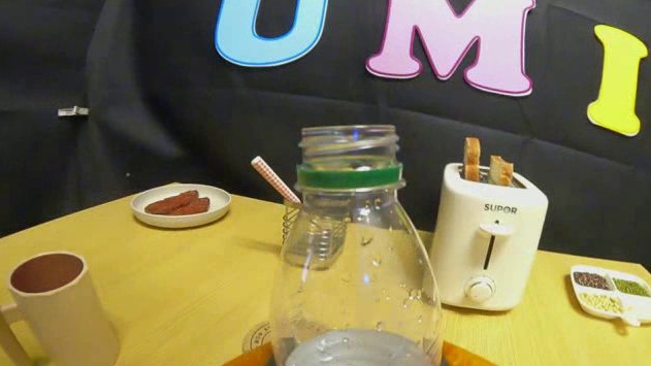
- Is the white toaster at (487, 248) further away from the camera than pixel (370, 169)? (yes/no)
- yes
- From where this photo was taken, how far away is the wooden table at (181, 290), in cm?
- 38.2 centimeters
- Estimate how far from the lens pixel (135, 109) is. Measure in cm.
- 98.8 centimeters
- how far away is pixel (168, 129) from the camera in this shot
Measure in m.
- 0.947 meters
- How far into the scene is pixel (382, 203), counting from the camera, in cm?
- 9.6 centimeters
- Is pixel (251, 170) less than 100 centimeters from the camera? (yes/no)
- yes
